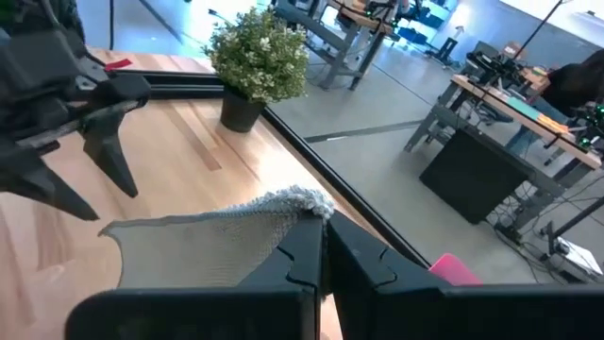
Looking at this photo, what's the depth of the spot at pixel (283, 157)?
23.5 in
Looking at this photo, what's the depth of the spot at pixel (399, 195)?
94.7 in
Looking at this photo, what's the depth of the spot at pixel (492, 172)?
92.1 in
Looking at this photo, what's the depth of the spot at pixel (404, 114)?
152.5 in
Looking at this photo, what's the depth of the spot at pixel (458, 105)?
114.6 in
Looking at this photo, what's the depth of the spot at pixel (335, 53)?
139.8 in
